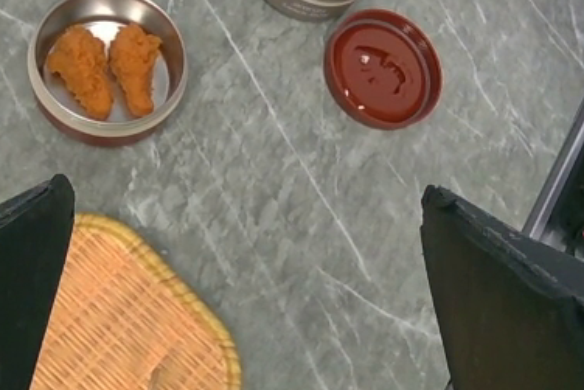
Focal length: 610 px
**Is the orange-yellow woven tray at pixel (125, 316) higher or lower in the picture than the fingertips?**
Lower.

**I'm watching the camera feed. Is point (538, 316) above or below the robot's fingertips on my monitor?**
Below.

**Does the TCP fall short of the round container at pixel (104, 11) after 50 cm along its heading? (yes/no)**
No.

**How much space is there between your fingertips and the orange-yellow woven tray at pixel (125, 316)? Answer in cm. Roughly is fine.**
32 cm.

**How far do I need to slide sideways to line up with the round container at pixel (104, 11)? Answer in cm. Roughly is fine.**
Left: 13 cm.

